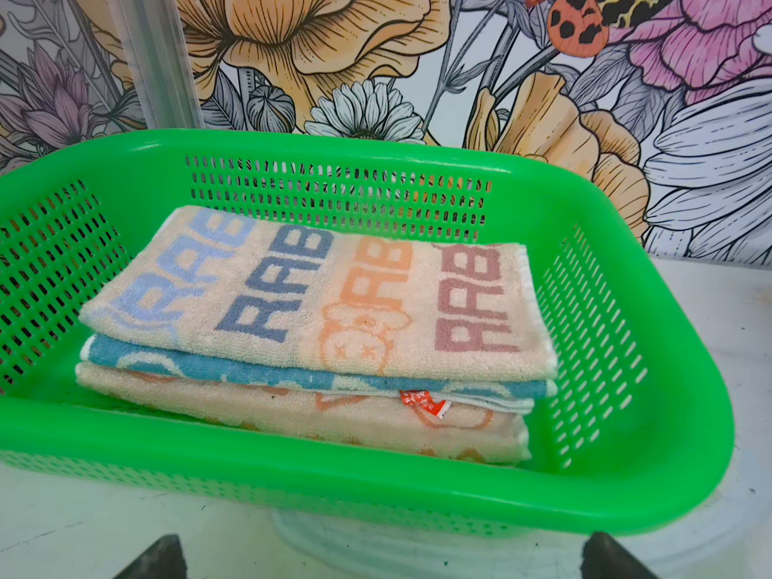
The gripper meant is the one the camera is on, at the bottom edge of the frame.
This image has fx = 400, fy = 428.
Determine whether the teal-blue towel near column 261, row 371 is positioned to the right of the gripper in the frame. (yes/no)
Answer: no
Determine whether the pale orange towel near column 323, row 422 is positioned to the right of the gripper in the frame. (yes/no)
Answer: no
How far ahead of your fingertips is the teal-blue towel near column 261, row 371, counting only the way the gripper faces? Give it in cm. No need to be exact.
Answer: about 13 cm
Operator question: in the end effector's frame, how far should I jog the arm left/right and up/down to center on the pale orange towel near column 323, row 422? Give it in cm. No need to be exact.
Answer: left: 3 cm and down: 5 cm
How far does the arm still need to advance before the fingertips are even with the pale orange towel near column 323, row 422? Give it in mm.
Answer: about 112 mm
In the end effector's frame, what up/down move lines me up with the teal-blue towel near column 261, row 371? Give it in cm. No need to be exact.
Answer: down: 3 cm
